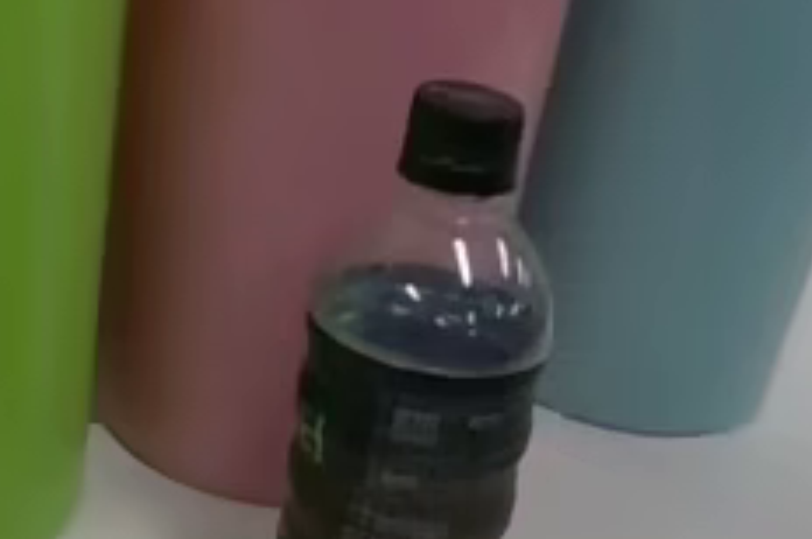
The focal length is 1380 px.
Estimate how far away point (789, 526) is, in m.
0.56
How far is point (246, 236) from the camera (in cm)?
46.0
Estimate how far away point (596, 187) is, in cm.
55.7
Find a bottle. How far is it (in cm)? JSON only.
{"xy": [407, 446], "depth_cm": 37.1}
